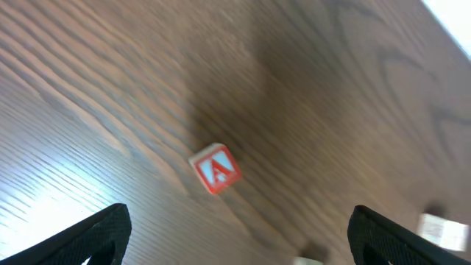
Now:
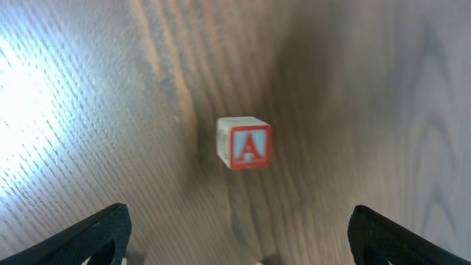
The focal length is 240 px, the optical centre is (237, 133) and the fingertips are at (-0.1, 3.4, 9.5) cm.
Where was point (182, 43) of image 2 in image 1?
[130, 121]
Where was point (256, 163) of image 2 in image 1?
[231, 178]
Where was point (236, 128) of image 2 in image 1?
[199, 160]
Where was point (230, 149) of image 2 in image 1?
[202, 178]
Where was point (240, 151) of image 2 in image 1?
[212, 176]
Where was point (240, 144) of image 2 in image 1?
[209, 171]
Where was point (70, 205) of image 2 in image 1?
out of view
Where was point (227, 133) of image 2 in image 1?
[194, 168]
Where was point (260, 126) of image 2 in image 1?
[217, 149]
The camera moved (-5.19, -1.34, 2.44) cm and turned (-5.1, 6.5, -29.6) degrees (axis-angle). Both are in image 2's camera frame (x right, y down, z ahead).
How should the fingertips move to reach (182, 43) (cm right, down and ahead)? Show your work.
Same point in image 1: (130, 121)
Lens distortion: small
Without the rotation = (130, 121) rotated by (5.1, -6.5, 29.6) degrees = (122, 36)
Disparity in x = 122 − 182 = -60 px
Pixels from centre = 122 − 237 = -115 px
Depth = (focal length × move right − pixels from centre × move ahead) ÷ disparity = (240 × (-5.19) − (-115) × 2.44) ÷ (-60) = (-1245.6 − (-280.6)) ÷ (-60) = -965 ÷ (-60) = 16.1 cm
Right of the camera = (x − centre x) × depth ÷ focal length = (182 − 237) × 16.1 ÷ 240 = -3.7 cm
Down from the camera = (y − centre y) × depth ÷ focal length = (43 − 133) × 16.1 ÷ 240 = -6.0 cm
Offset = (right, down, depth) − fingertips = (-3.7, -6.0, 16.1) − (-0.1, 3.4, 9.5) = (-3.6, -9.4, 6.6) cm
Between the fingers? no
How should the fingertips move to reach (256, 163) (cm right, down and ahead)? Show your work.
Same point in image 1: (231, 178)
Lens distortion: small
Without the rotation = (231, 178) rotated by (5.1, -6.5, 29.6) degrees = (189, 142)
Disparity in x = 189 − 256 = -67 px
Pixels from centre = 189 − 237 = -48 px
Depth = (focal length × move right − pixels from centre × move ahead) ÷ disparity = (240 × (-5.19) − (-48) × 2.44) ÷ (-67) = (-1245.6 − (-117.12)) ÷ (-67) = -1128.48 ÷ (-67) = 16.8 cm
Right of the camera = (x − centre x) × depth ÷ focal length = (256 − 237) × 16.8 ÷ 240 = 1.3 cm
Down from the camera = (y − centre y) × depth ÷ focal length = (163 − 133) × 16.8 ÷ 240 = 2.1 cm
Offset = (right, down, depth) − fingertips = (1.3, 2.1, 16.8) − (-0.1, 3.4, 9.5) = (1.4, -1.3, 7.3) cm
Between the fingers? no
